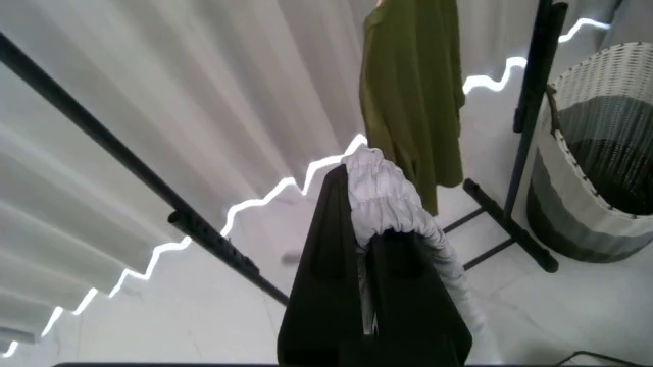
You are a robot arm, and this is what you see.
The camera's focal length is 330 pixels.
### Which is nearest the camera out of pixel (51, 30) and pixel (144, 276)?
pixel (51, 30)

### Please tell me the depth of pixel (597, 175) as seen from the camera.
about 106.4 centimetres

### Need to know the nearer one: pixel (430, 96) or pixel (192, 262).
pixel (430, 96)

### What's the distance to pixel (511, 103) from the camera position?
about 140.2 centimetres

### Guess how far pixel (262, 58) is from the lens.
about 106.8 centimetres

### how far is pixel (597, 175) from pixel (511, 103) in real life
about 47.3 centimetres

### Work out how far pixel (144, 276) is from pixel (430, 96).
about 141.1 centimetres

